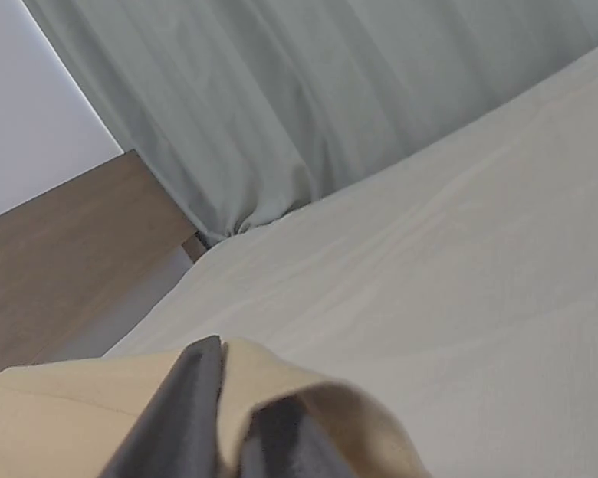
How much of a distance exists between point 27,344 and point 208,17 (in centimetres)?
103.7

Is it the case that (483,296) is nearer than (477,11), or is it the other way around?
(483,296)

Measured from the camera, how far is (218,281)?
3.412 ft

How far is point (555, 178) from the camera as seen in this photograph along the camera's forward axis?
1.560 ft

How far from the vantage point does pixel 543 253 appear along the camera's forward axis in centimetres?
38.8

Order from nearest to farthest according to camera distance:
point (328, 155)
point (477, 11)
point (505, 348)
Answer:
point (505, 348)
point (477, 11)
point (328, 155)

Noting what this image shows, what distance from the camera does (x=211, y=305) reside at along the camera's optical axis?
89.8 centimetres

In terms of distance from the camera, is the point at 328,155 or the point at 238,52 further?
the point at 328,155

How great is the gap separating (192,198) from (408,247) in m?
0.974

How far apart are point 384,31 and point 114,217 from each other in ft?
3.246

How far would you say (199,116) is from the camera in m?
1.206

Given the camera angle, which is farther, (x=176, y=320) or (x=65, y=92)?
(x=65, y=92)

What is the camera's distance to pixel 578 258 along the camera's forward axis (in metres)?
0.347

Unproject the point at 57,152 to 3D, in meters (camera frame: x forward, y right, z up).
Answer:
(1.202, -0.840, 0.273)

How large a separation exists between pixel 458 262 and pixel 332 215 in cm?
50.3

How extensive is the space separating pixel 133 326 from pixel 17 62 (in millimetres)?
1062

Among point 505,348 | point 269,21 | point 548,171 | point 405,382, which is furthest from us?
point 269,21

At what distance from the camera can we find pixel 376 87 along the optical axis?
3.203 feet

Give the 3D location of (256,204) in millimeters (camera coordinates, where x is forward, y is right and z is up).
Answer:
(1313, -138, 110)

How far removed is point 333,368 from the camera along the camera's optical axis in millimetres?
457

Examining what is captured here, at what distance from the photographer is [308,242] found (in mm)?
906

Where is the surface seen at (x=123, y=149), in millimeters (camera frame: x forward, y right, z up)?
(1385, -661, 321)

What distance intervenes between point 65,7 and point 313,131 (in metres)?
1.036
